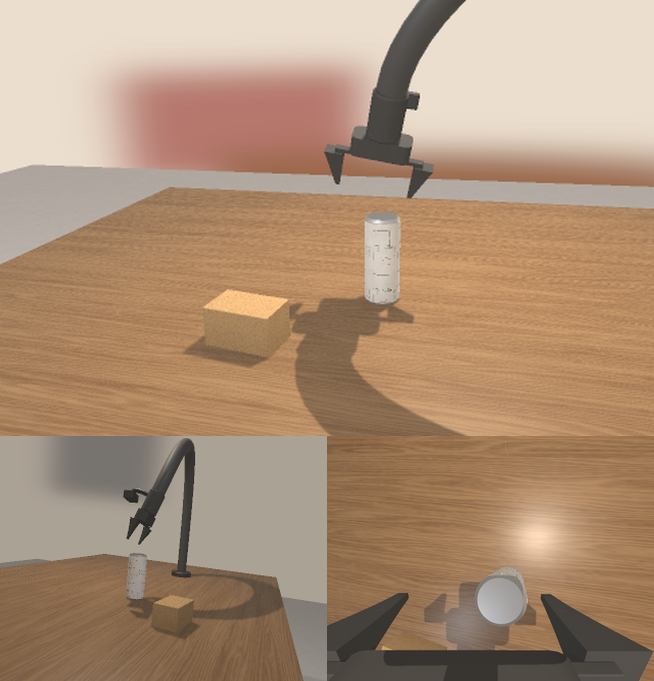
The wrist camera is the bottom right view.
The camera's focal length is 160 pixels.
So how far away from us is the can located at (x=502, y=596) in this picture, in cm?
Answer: ~15.4 cm
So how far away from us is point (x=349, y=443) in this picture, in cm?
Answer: ~34.4 cm
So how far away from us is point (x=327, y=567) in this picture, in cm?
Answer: ~35.6 cm
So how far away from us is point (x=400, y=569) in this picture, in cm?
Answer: ~32.4 cm
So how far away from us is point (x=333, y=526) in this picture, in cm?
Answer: ~35.3 cm
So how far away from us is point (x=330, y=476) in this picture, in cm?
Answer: ~35.3 cm
